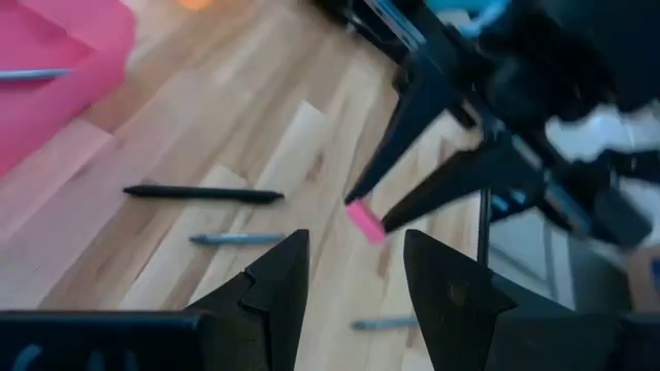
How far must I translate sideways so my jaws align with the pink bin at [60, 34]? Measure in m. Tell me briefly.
Should be 0.267 m to the left.
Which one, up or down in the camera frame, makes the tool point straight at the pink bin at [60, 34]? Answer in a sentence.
Move up in the image.
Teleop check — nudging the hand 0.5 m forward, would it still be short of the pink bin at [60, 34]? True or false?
false
